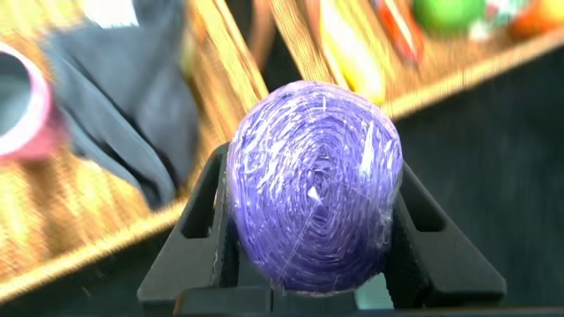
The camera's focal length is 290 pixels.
Q1. Find the real distance, not the image one, between point (406, 88) and point (75, 254). In cm, please. Tell me briefly.
A1. Roughly 37.6 centimeters in a straight line.

Q2. Find the real distance, not the image one, between point (370, 298) and point (25, 52). In cm, please. Tell me briefly.
A2. Roughly 40.0 centimeters in a straight line.

Q3. Find the real distance, not the image one, between point (98, 86) and point (394, 215). In cm, please. Tell me briefly.
A3. Roughly 21.9 centimeters in a straight line.

Q4. Relative to the camera, is point (394, 215) nearer than point (406, 88)?
A4. Yes.

Q5. What distance separates point (33, 209) from the camera (cm)? Answer in a sentence.
A5. The depth is 24.8 centimeters.

Q6. Find the distance between point (25, 52) and the camera. In cm, please. Tell me briefly.
A6. About 27.0 centimeters from the camera.

